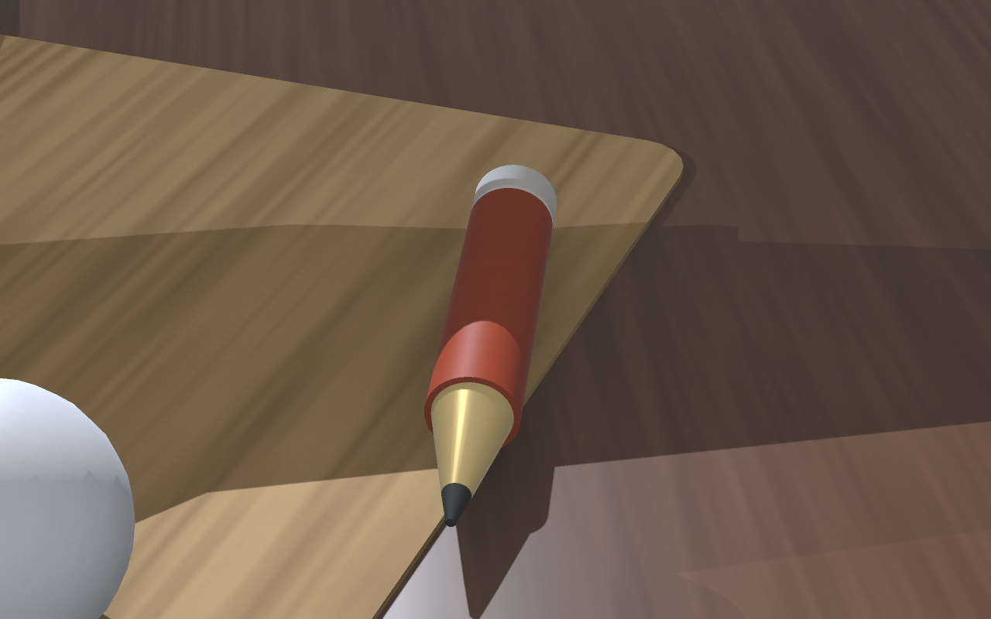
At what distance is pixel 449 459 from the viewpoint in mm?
291

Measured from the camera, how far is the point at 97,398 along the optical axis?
0.329 m

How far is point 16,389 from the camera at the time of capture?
0.863ft

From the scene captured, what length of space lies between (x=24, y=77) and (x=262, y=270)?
110 mm

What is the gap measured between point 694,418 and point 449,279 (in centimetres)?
6.2

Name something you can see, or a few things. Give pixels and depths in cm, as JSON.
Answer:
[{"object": "marker", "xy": [489, 330], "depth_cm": 31.1}]

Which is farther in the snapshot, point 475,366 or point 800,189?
point 800,189

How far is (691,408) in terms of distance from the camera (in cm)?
31.8

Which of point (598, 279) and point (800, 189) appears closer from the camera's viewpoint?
point (598, 279)

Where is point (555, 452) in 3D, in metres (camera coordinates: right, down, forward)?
(0.010, 0.024, 0.311)

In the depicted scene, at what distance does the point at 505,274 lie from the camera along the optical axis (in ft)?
1.068

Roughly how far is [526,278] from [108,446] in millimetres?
90

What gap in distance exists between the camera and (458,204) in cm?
37.6

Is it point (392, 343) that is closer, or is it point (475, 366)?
point (475, 366)

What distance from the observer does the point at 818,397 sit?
319 millimetres

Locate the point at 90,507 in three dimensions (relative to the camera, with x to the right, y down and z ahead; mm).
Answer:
(-56, 27, 257)

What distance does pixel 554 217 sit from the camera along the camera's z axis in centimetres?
37.0
